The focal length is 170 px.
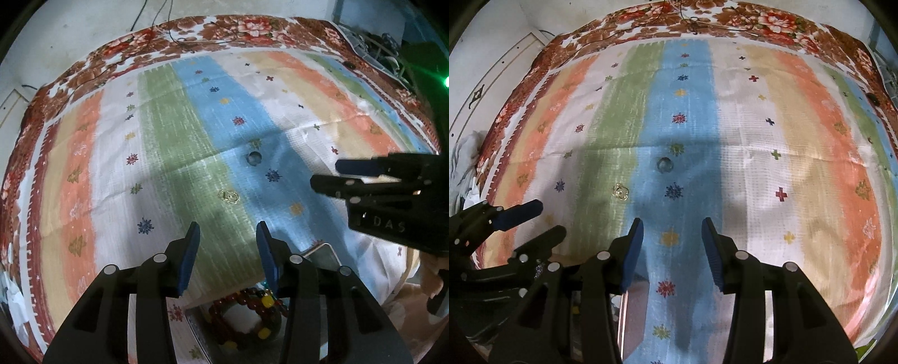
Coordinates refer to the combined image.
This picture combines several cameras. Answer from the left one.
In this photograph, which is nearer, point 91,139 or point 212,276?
point 212,276

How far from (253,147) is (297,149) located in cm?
7.4

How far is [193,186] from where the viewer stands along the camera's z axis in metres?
0.229

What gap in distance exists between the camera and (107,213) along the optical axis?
204mm

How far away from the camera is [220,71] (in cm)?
37.7

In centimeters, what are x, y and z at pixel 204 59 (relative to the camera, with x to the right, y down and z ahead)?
(-7.0, -37.7, 41.8)

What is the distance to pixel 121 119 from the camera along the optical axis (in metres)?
0.296

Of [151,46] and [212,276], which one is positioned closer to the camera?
[212,276]

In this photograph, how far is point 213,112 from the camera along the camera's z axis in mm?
295

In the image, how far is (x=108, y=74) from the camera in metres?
0.414

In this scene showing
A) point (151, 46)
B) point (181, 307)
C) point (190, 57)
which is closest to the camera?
point (181, 307)

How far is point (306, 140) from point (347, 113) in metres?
0.190

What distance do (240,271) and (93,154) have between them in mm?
319

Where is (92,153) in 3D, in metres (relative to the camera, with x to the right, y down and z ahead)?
(-0.262, -0.062, 0.254)

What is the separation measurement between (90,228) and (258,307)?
249mm

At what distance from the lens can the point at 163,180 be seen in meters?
0.231

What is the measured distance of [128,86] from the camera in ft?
1.182
